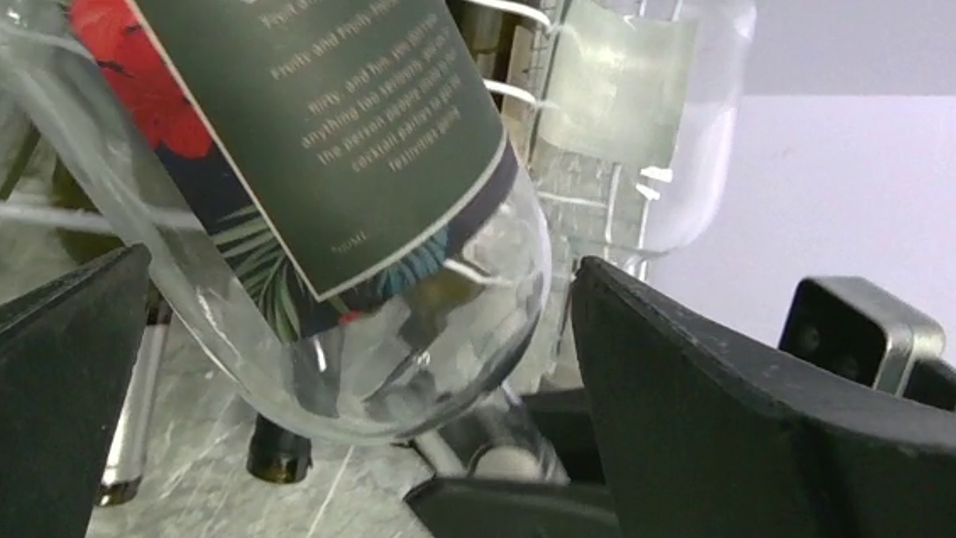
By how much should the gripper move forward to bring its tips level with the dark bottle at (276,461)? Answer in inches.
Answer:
Roughly 1.2 inches.
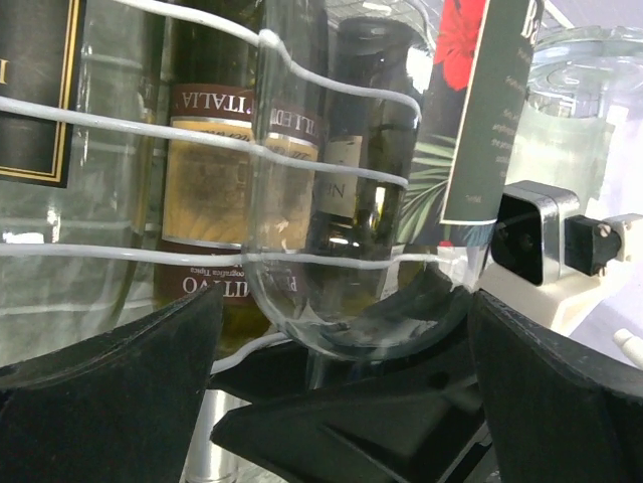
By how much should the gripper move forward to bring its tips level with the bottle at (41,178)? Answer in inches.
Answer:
Roughly 0.9 inches.
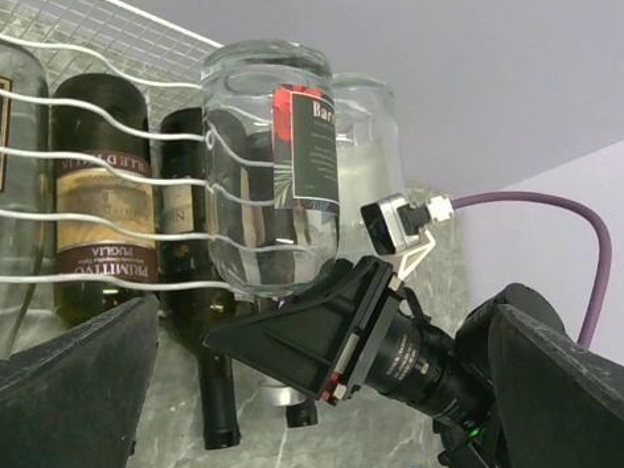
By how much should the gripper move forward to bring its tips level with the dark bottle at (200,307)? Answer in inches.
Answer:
Roughly 6.8 inches.
